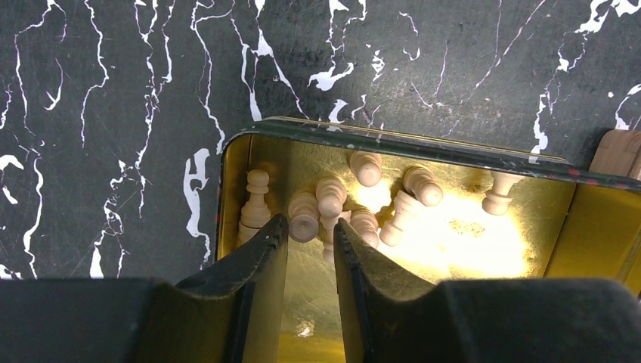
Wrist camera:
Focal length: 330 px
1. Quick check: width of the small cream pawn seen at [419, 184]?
About 0.012 meters.
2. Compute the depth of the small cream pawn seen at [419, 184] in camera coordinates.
About 0.150 meters.
